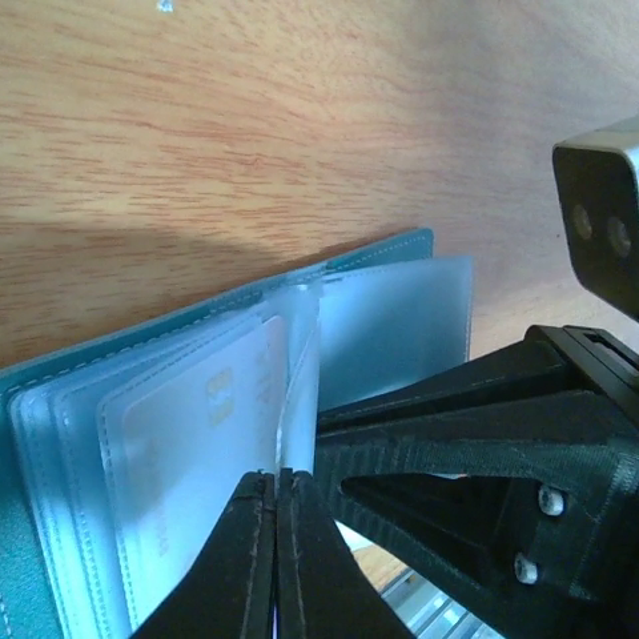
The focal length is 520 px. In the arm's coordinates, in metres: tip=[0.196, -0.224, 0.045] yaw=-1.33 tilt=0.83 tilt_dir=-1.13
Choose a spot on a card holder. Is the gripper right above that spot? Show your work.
Card holder: at (44, 451)
Going straight down, the gripper lands at: (186, 445)
Offset right in the picture: about -0.029 m
Offset up in the picture: about 0.009 m
Picture right, in the arm's axes = (cos(yaw), sin(yaw)) = (cos(-1.33), sin(-1.33)) = (0.238, -0.971)
Picture up, in the arm's axes = (-sin(yaw), cos(yaw)) = (0.971, 0.238)
Move = offset right * picture right + offset up * picture up = -0.029 * (0.238, -0.971) + 0.009 * (0.971, 0.238) = (0.002, 0.030) m
Goal = tip + move = (0.196, -0.224) + (0.002, 0.030) = (0.198, -0.194) m
Length of the move = sqrt(0.002^2 + 0.030^2) = 0.030 m
Lined up (within 0.02 m)? 0.030 >= 0.02, so no
